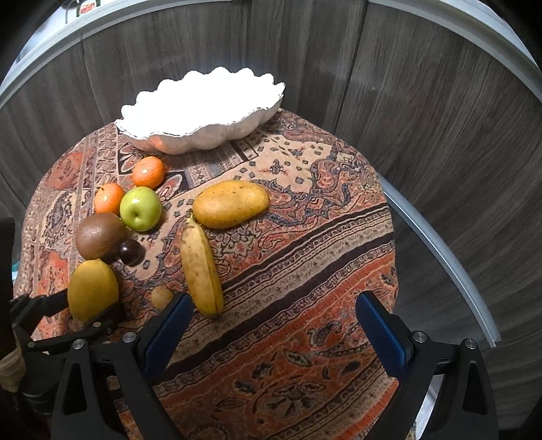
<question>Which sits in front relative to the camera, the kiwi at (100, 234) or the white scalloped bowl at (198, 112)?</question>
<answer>the kiwi</answer>
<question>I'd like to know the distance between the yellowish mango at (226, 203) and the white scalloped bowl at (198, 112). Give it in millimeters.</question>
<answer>273 millimeters</answer>
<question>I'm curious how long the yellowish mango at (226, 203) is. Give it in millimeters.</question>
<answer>73 millimeters</answer>
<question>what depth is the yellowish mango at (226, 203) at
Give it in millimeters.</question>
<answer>189 millimeters</answer>
